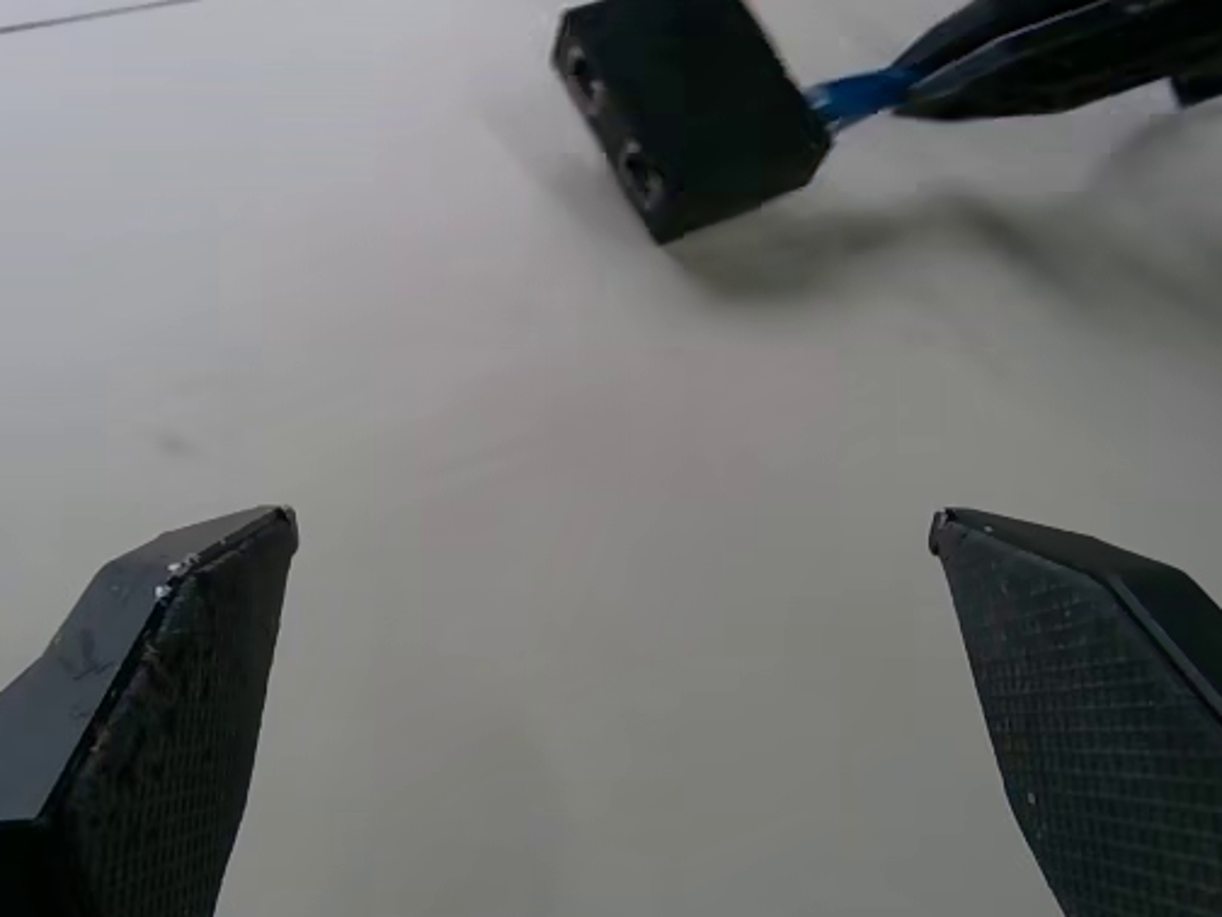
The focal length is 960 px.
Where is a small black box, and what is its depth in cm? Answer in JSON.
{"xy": [687, 98], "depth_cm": 22.3}
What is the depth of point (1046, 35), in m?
0.22
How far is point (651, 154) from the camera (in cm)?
21.9
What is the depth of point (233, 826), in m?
0.08
